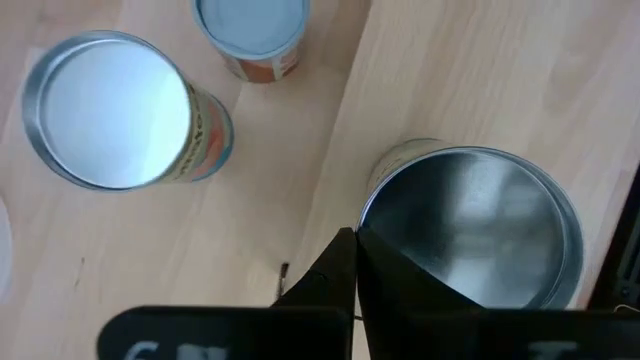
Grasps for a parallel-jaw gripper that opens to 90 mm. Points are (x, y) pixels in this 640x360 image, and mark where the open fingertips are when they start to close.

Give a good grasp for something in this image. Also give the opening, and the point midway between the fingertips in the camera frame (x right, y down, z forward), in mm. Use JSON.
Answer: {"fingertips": [[122, 206], [165, 37]], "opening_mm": 90, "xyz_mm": [-93, -31, 166]}

